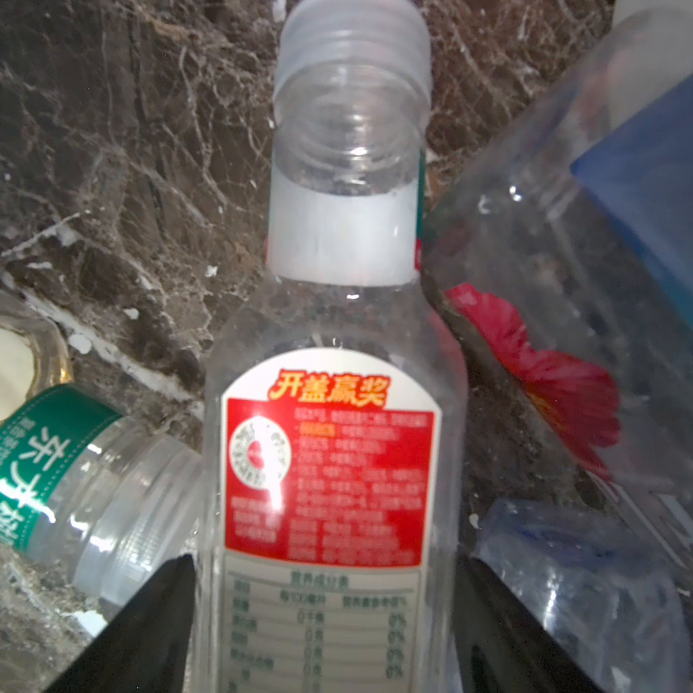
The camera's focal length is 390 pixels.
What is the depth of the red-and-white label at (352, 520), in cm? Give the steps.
True span ≈ 4.0 cm
Endpoints: (222, 520), (429, 521)
Span in pixels = √((429 - 222)² + (521 - 520)²) = 207 px
Depth = focal length · true span / span in pixels = 390 · 4.0 / 207 = 7.5 cm
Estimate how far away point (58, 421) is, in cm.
9.6
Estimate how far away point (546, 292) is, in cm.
8.4
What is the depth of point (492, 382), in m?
0.137
